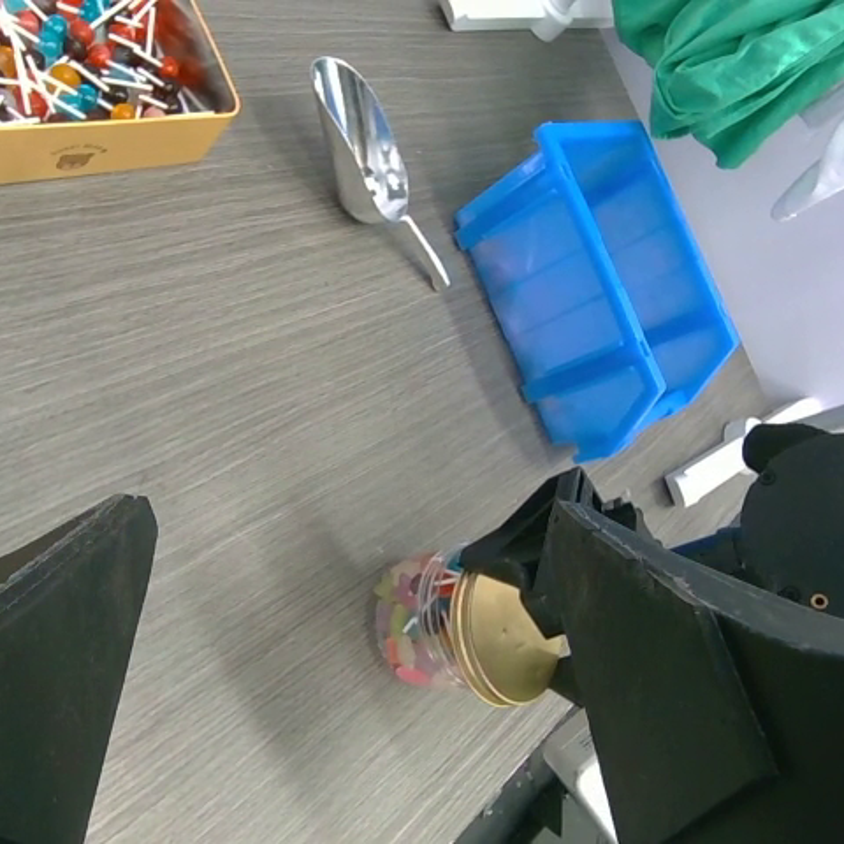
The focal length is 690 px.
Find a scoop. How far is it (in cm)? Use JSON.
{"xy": [371, 176], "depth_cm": 45.5}
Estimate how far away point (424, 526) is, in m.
0.462
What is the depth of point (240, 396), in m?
0.406
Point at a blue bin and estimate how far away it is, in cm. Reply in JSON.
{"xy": [618, 329], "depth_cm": 47.9}
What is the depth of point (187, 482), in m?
0.373
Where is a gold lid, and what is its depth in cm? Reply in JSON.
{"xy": [509, 654], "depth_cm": 36.7}
